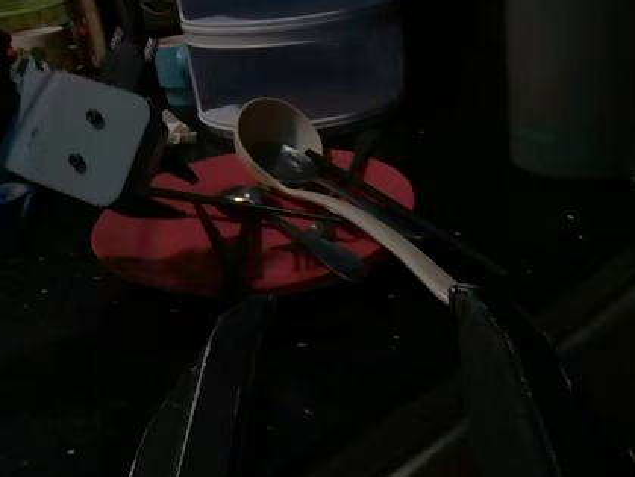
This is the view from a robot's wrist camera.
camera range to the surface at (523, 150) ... 46.4 cm
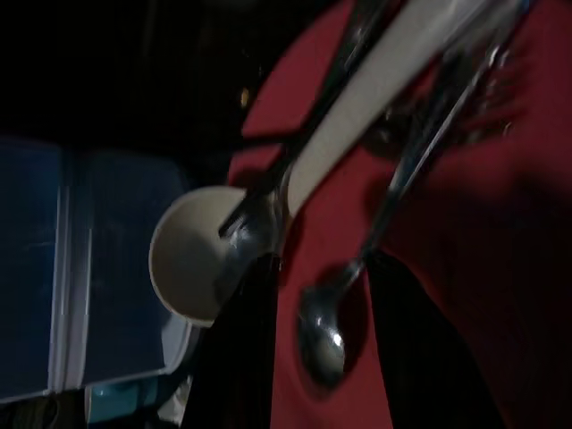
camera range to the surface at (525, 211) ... 10.4 cm
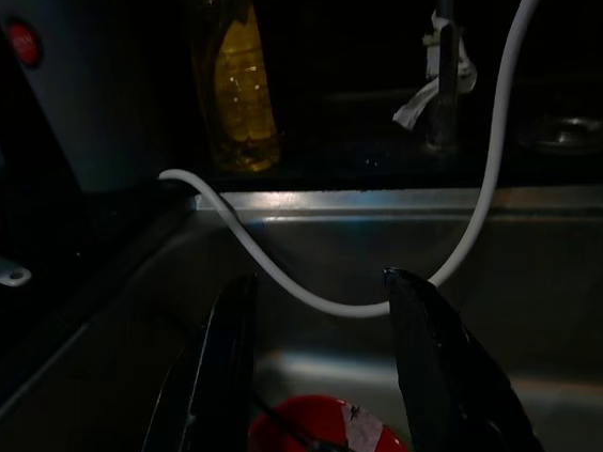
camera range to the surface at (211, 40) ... 41.7 cm
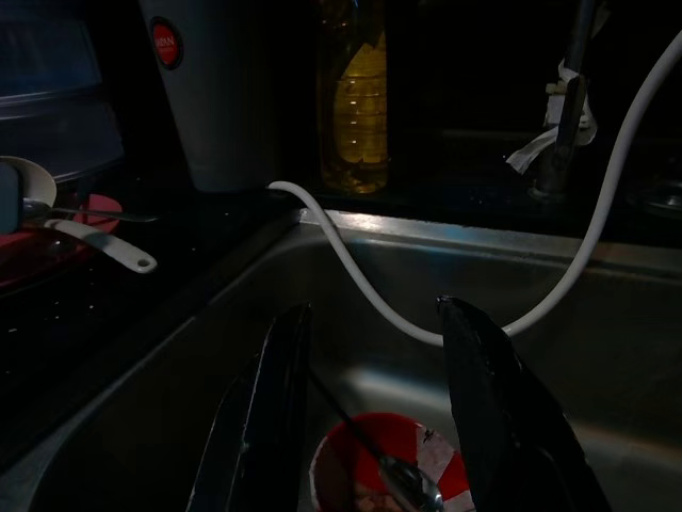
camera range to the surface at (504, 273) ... 40.2 cm
